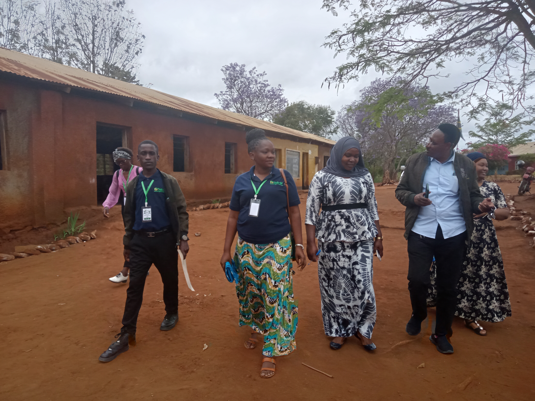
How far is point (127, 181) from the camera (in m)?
5.030
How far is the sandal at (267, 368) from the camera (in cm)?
295.0
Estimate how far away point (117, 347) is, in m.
3.195
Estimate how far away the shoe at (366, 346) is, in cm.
341.0
